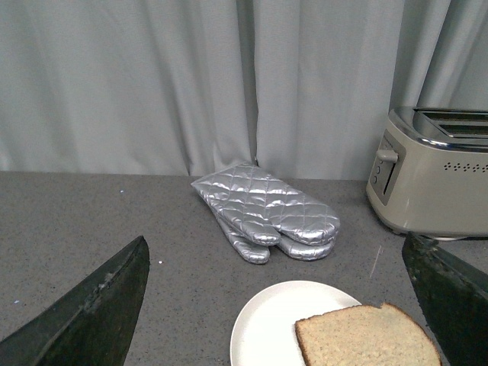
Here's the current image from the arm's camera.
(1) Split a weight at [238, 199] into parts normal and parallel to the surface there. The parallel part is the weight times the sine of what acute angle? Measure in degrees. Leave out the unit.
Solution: 6
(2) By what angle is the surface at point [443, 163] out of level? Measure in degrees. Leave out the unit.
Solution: 86
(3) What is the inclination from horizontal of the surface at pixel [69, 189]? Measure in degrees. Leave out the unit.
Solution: 0
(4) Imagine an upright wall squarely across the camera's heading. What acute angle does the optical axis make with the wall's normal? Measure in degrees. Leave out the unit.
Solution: 32
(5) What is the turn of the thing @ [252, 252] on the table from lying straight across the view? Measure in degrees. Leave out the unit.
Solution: 42
